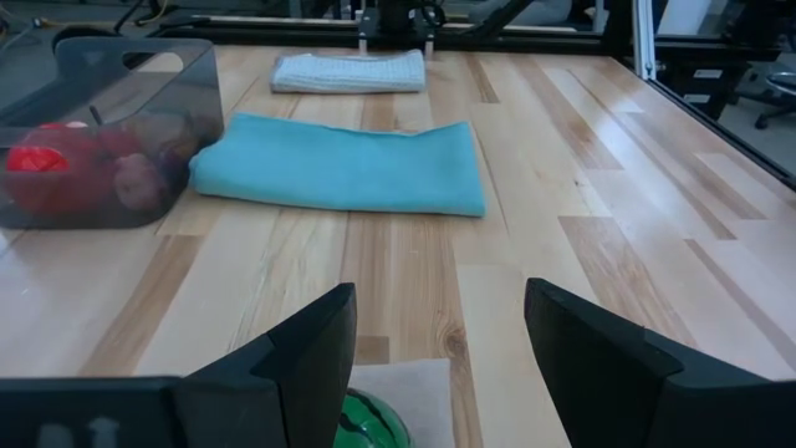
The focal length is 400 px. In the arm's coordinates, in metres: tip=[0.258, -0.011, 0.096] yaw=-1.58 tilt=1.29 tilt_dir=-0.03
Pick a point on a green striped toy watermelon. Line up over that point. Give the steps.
Green striped toy watermelon: pixel (371, 428)
Where the gripper would land: below the picture
Offset right in the picture ≈ -0.018 m
Offset up in the picture ≈ -0.014 m (as if seen from straight overhead; perspective puts the point's pixel above the landing spot)
Picture right, in the arm's axes = (cos(yaw), sin(yaw)) = (cos(-1.58), sin(-1.58)) = (-0.009, -1.000)
Picture up, in the arm's axes = (-sin(yaw), cos(yaw)) = (1.000, -0.009)
Move = offset right × picture right + offset up × picture up = -0.018 × (-0.009, -1.000) + (-0.014) × (1.000, -0.009) = (-0.014, 0.018) m
Goal = tip + move = (0.258, -0.011) + (-0.014, 0.018) = (0.244, 0.007) m
Length of the move = √((-0.014)² + 0.018²) = 0.023 m
Lined up already (within 0.02 m)? 0.023 ≥ 0.02, so no
